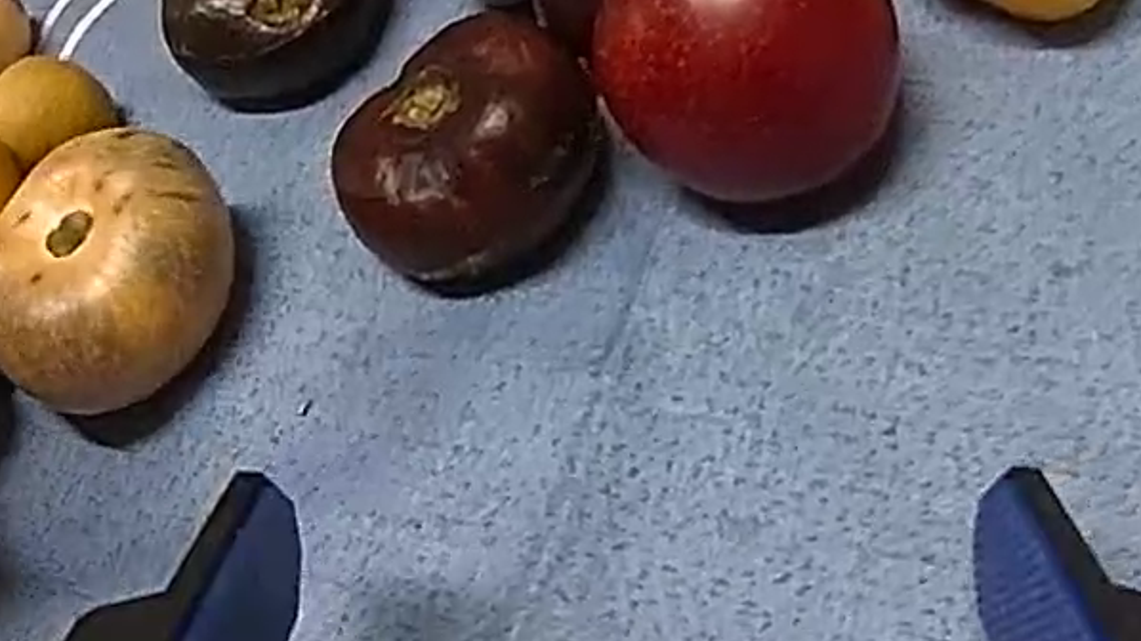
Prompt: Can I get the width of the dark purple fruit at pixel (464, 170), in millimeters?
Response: 40 mm

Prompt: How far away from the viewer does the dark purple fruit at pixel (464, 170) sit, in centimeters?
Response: 16.0 cm

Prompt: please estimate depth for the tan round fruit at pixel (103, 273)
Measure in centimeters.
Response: 15.8 cm

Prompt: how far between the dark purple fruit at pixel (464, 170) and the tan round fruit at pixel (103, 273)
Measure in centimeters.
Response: 5.6 cm

